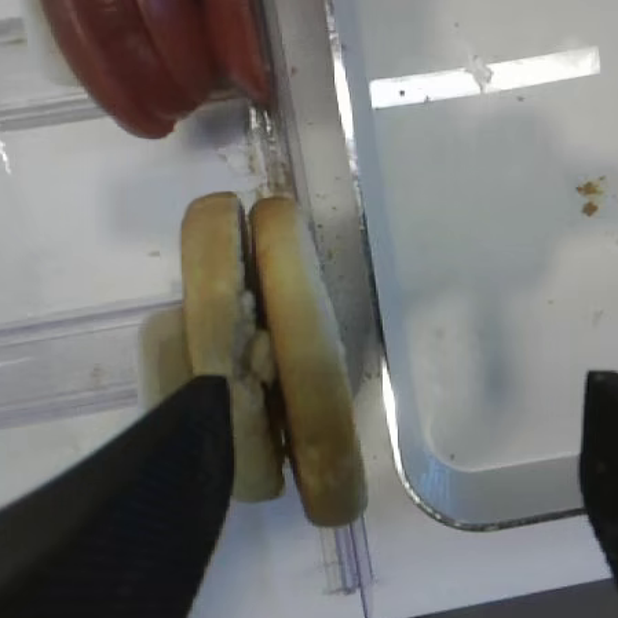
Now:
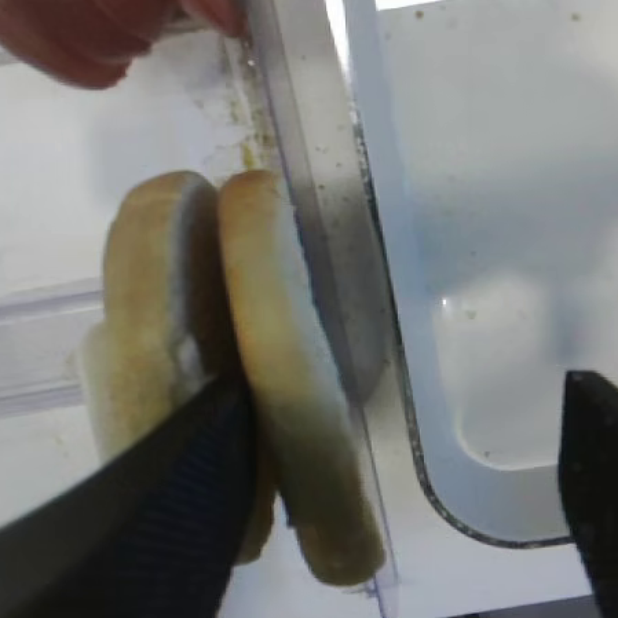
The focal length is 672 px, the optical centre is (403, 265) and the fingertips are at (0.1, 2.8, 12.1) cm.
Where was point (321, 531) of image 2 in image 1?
[321, 451]
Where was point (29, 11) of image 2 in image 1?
[120, 76]
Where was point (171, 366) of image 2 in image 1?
[237, 307]
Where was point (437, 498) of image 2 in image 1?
[411, 486]
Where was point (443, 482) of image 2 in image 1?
[416, 474]
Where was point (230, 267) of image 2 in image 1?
[262, 251]
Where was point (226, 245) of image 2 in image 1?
[259, 239]
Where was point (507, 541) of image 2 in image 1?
[469, 524]
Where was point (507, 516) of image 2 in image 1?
[470, 506]
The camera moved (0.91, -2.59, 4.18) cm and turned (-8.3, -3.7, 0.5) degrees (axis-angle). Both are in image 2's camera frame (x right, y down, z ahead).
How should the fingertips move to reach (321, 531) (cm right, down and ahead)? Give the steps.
Same point in image 1: (321, 451)
Lens distortion: small
Corrected for the turn = (321, 451) rotated by (8.3, 3.7, -0.5) degrees = (368, 349)
Parallax in y = 349 - 531 = -182 px
Pixels from centre = 349 - 265 = 84 px
Depth = (focal length * move down - pixels from centre * move ahead) / parallax = (672 * (-2.59) - 84 * 4.18) / (-182) = (-1740.48 - 351.12) / (-182) = -2091.6 / (-182) = 11.5 cm
Right of the camera = (x - centre x) * depth / focal length = (321 - 403) * 11.5 / 672 = -1.4 cm
Down from the camera = (y - centre y) * depth / focal length = (531 - 265) * 11.5 / 672 = 4.6 cm
Offset = (right, down, depth) - fingertips = (-1.4, 4.6, 11.5) - (0.1, 2.8, 12.1) = (-1.5, 1.8, -0.6) cm
Between the fingers? maybe
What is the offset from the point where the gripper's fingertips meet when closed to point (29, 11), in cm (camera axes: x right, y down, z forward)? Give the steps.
Same point in image 1: (120, 76)
Lens distortion: small
Corrected for the turn = (120, 76) rotated by (8.3, 3.7, -0.5) degrees = (154, -25)
Parallax in x = 154 - 29 = 125 px
Pixels from centre = 154 - 403 = -249 px
Depth = (focal length * move right - pixels from centre * move ahead) / parallax = (672 * 0.91 - (-249) * 4.18) / 125 = (611.52 - (-1040.82)) / 125 = 1652.34 / 125 = 13.2 cm
Right of the camera = (x - centre x) * depth / focal length = (29 - 403) * 13.2 / 672 = -7.3 cm
Down from the camera = (y - centre y) * depth / focal length = (11 - 265) * 13.2 / 672 = -5.0 cm
Offset = (right, down, depth) - fingertips = (-7.3, -5.0, 13.2) - (0.1, 2.8, 12.1) = (-7.4, -7.8, 1.1) cm
Between the fingers? no
